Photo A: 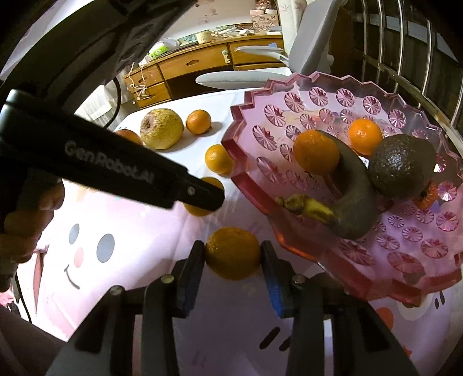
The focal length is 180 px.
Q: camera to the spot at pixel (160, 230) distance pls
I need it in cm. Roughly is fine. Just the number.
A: 18
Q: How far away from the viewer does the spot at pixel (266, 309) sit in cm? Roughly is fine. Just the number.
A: 12
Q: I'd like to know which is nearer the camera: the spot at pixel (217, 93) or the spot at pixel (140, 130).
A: spot at pixel (140, 130)
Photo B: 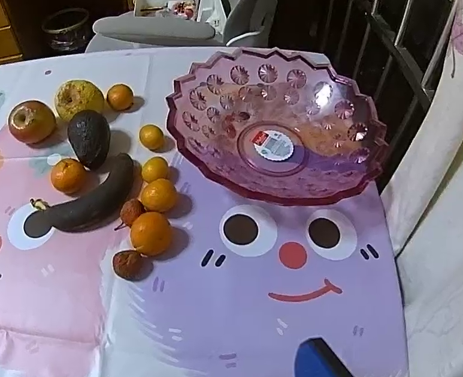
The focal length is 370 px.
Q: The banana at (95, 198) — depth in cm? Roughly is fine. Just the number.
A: 40
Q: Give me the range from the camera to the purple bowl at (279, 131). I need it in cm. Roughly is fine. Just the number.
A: 51
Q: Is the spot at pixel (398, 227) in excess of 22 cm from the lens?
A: yes
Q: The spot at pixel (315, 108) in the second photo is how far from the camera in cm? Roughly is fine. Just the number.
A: 51
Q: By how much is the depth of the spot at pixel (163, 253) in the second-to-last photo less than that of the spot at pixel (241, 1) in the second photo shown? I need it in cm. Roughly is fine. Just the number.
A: 52
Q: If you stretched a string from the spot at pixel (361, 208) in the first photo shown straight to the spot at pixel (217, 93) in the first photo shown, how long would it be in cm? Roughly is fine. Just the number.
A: 36
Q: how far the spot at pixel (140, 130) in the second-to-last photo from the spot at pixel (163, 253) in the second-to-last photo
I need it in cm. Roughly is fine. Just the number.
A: 19
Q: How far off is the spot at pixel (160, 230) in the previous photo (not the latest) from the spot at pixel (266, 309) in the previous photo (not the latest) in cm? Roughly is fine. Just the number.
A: 13
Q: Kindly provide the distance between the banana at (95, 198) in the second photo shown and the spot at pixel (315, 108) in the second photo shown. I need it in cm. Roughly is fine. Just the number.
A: 33
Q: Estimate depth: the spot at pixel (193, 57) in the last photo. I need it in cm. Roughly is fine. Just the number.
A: 61
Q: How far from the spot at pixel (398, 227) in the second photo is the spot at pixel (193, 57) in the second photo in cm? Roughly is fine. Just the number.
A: 42
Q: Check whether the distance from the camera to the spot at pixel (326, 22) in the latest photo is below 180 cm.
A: yes
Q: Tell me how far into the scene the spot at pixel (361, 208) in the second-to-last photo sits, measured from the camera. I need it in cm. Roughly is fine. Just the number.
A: 10
